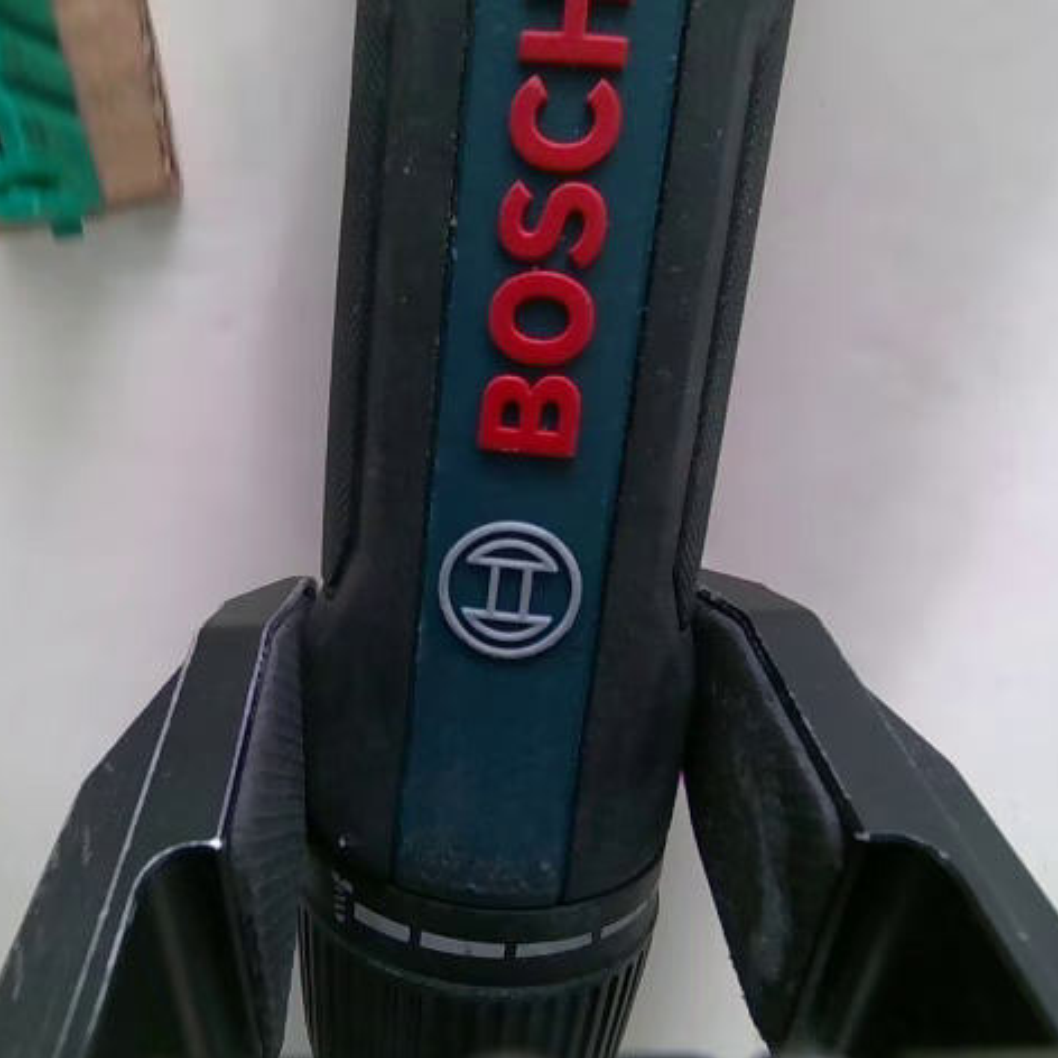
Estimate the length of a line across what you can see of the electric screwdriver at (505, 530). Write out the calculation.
Actual span ≈ 3.4 cm
Endpoints: (325, 516), (700, 547)
Span in the image = √((700 - 325)² + (547 - 516)²) = 376 px
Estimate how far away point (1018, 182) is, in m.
0.086
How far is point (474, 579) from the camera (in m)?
0.075
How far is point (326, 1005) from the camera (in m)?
0.093
